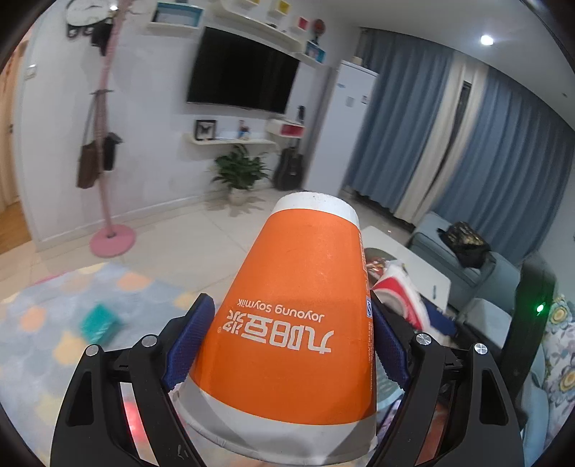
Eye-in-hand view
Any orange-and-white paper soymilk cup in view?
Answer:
Yep.
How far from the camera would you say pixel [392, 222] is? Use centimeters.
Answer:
264 cm.
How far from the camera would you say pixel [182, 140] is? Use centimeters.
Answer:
144 cm.
